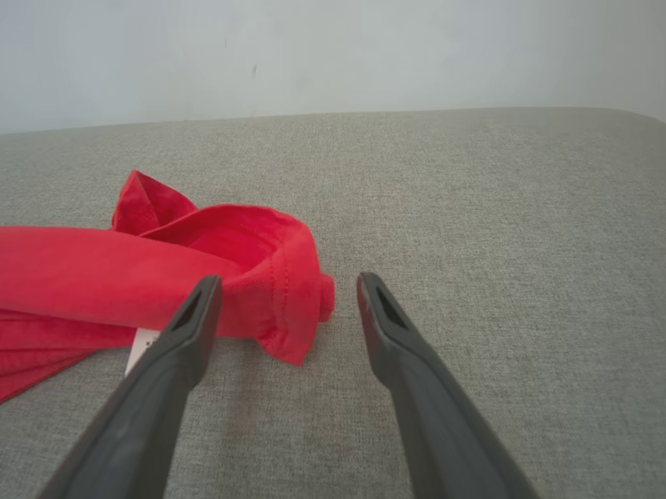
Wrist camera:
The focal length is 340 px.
Question: The spot at (x=187, y=218) or the spot at (x=295, y=179), which one's closer?
Answer: spot at (x=187, y=218)

Question: How far off is the spot at (x=166, y=80) from whoever took this picture in cm? Number only.
Answer: 46.3

Question: Camera-to-spot at (x=474, y=342) range in cm? Number only.
Answer: 15.4

Question: What's the camera depth reading for the spot at (x=235, y=324) in cm? Number only.
Answer: 13.0

Question: the spot at (x=82, y=53) or the spot at (x=507, y=192) nearer to camera
Answer: spot at (x=507, y=192)

Question: How far is it from the spot at (x=235, y=324) over to the spot at (x=187, y=218) in cm? Number only.
Answer: 5.8

Question: The spot at (x=507, y=192) is how far from the spot at (x=474, y=342) in cm? Number only.
Answer: 12.1

